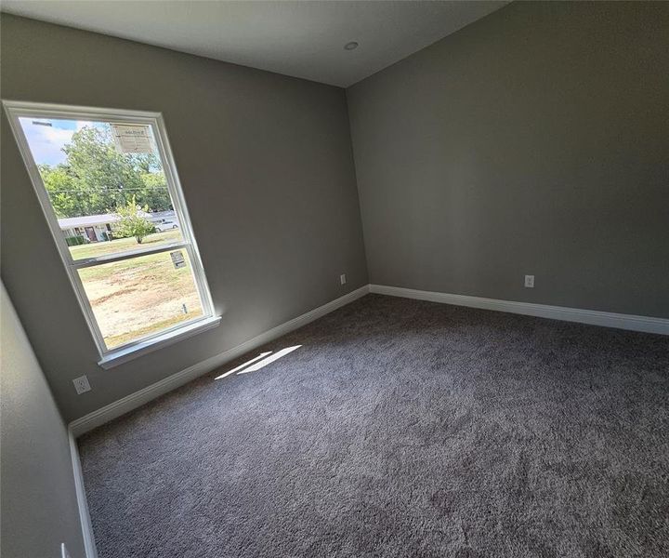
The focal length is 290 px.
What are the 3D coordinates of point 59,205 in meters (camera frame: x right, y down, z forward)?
(-1.83, -0.49, 1.93)

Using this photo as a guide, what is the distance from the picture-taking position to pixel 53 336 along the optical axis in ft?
6.37

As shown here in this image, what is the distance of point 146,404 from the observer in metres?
2.32

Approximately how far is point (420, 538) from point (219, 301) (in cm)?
224

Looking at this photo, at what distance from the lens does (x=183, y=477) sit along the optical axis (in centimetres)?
161

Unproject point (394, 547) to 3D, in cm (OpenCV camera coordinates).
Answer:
(24, 105, 114)

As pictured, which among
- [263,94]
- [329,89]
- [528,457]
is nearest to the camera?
[528,457]

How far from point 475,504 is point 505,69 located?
3131 millimetres

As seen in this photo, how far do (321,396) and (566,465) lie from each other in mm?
1404

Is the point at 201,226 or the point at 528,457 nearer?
the point at 528,457

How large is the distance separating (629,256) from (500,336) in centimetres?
112

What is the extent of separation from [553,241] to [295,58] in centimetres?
285

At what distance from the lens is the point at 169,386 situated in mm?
2453

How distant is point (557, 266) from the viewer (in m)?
2.59

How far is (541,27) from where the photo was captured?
2234 mm

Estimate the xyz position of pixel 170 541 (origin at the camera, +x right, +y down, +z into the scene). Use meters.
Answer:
(-0.73, 1.17, 1.29)

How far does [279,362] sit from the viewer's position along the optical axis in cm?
267

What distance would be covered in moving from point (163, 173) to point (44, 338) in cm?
142

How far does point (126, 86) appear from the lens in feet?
6.90

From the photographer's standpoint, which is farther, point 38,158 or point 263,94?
point 263,94

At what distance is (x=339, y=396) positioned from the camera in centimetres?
210

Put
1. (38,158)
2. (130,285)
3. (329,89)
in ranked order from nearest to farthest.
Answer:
(38,158), (130,285), (329,89)
